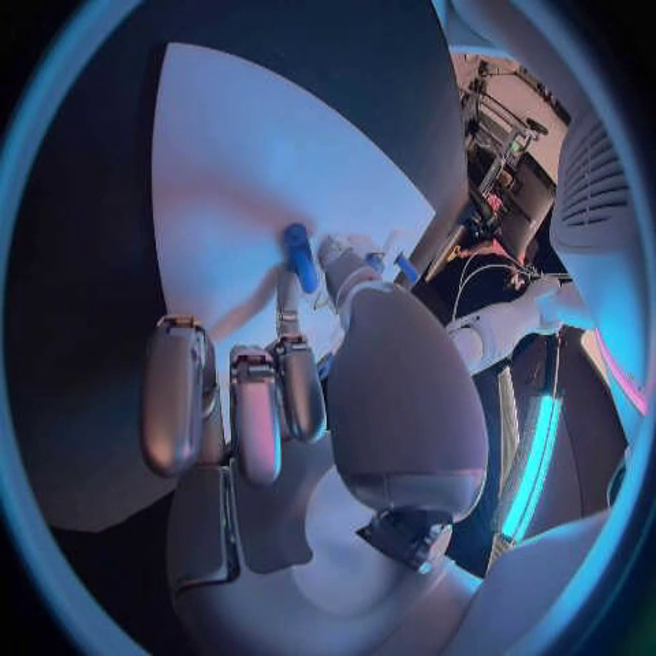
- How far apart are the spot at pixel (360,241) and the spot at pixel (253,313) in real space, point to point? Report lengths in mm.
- about 113 mm
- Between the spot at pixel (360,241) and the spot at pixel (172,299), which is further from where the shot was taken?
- the spot at pixel (360,241)
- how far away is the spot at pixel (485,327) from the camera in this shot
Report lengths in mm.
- about 324 mm
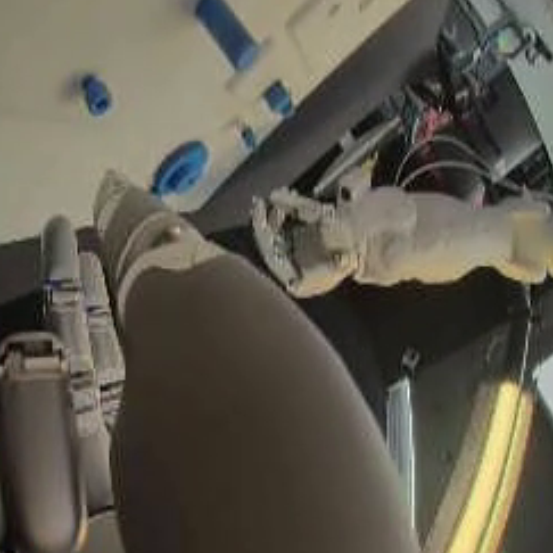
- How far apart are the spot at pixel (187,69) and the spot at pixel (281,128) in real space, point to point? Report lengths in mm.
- about 262 mm
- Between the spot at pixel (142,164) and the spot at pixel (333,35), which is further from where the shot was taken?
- the spot at pixel (333,35)
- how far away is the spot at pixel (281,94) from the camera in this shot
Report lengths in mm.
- about 286 mm
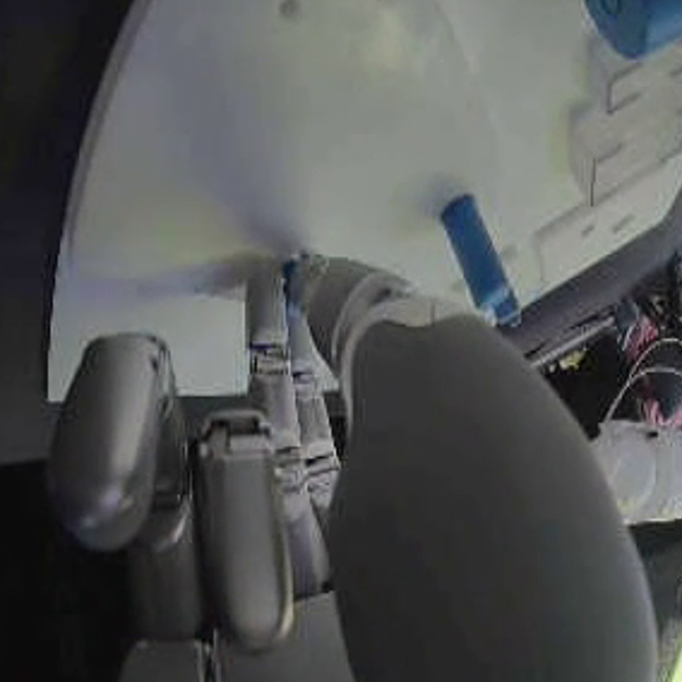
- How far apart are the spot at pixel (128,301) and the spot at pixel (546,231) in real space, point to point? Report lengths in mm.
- about 243 mm
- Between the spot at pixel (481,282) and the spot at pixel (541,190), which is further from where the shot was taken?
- the spot at pixel (541,190)
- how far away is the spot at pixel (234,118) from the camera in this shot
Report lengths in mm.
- about 80 mm
